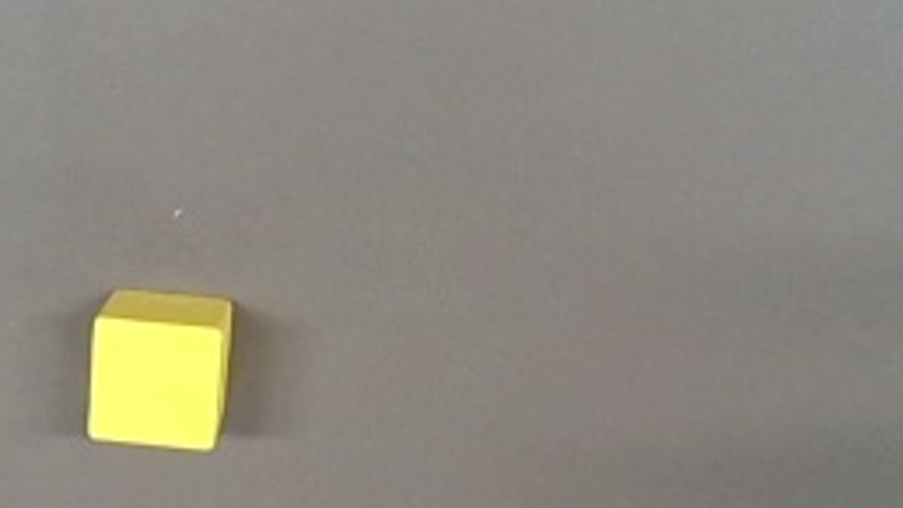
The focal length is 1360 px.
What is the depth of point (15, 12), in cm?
53.8
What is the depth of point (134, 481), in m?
0.583
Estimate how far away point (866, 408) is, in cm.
57.3
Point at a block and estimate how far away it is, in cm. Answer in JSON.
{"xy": [155, 369], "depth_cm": 52.4}
